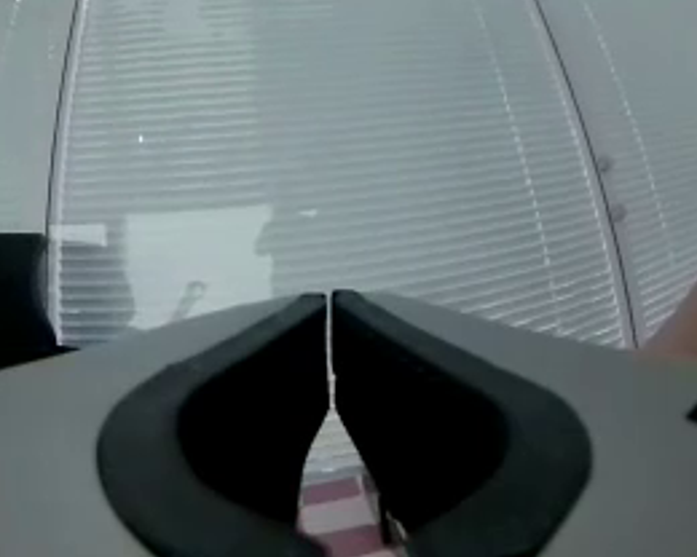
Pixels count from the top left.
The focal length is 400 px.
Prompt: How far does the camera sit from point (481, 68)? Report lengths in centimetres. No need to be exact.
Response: From the lens, point (481, 68) is about 76 centimetres away.

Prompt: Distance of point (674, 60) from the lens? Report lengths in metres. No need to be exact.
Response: Point (674, 60) appears at a camera distance of 0.84 metres.

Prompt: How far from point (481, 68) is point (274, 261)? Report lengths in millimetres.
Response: Point (481, 68) lies at a distance from point (274, 261) of about 589 millimetres.

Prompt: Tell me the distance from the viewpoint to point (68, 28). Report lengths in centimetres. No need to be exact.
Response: Point (68, 28) is at a depth of 62 centimetres.

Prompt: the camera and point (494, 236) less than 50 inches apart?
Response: Yes.

